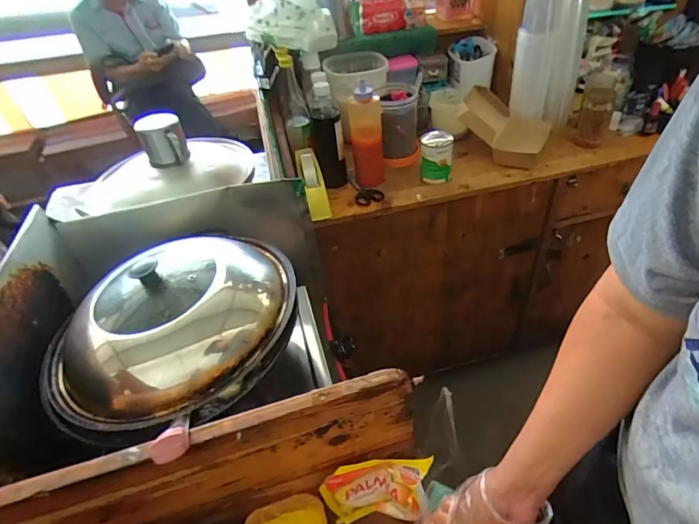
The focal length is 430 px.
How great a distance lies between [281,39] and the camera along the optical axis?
3.228 feet

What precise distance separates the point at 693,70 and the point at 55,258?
1.404 m

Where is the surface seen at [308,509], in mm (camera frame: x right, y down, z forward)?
(-52, 323, 566)

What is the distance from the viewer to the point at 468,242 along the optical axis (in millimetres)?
1103

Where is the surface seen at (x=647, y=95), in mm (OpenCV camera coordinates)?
(757, -422, 1019)

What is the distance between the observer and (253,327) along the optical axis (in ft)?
1.991

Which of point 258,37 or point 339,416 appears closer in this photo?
point 339,416

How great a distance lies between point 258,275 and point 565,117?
0.964 meters

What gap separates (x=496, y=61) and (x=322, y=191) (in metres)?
0.635

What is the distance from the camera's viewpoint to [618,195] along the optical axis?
1.061 metres

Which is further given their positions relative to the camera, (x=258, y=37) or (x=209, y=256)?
(x=258, y=37)

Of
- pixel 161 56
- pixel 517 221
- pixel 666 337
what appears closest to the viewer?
pixel 666 337

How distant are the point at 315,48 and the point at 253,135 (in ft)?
5.398

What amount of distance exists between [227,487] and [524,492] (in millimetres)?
326

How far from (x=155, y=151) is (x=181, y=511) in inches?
25.80

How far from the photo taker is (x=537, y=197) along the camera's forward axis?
3.349 ft

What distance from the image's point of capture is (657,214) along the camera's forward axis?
0.952 feet

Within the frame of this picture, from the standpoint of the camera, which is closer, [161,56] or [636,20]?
[636,20]

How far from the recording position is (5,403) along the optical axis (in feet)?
1.727

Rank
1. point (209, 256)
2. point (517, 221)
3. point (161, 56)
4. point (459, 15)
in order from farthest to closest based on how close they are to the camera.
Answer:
1. point (161, 56)
2. point (459, 15)
3. point (517, 221)
4. point (209, 256)

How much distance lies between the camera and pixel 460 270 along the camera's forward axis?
116.4 cm

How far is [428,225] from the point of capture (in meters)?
1.034

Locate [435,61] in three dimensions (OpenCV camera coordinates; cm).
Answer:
(24.1, -55.5, 116.4)
